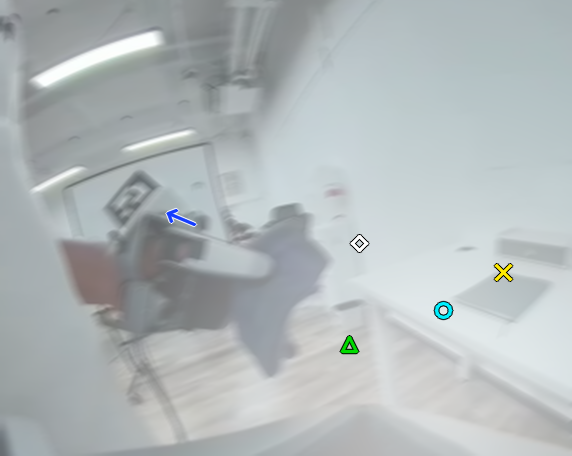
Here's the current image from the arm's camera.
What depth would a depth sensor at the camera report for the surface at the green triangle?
1.428 m

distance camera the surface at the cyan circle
0.392 m

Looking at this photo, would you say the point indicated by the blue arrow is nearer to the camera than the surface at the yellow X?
yes

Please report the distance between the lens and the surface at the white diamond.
1.785 m

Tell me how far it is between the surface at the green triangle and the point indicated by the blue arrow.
1.517 m

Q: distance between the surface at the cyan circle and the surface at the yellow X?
0.281 m

